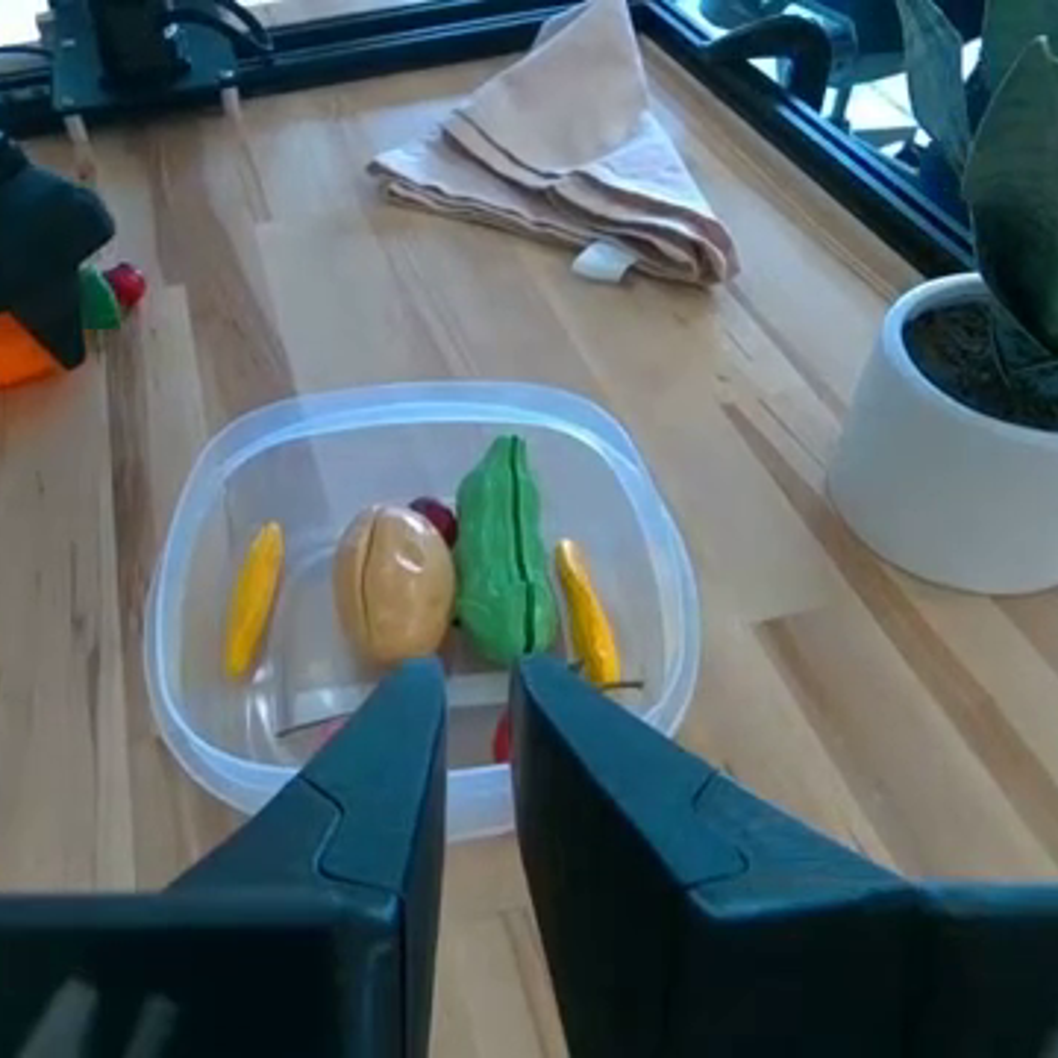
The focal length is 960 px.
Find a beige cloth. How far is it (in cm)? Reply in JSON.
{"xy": [545, 163], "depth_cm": 59.2}
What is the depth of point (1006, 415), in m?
0.332
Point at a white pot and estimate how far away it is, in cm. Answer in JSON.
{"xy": [988, 501], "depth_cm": 32.9}
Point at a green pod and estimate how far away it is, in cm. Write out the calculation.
Location: (506, 598)
Opposite edges: (457, 557), (541, 544)
Size in pixels = sqrt((541 - 457)**2 + (557 - 544)**2) = 85 px
Real size ~ 3.0 cm
Distance = focal length * real size / size in pixels = 960 * 3.0 / 85 = 33.9 cm
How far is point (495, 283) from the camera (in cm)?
52.8
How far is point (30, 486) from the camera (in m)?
0.435
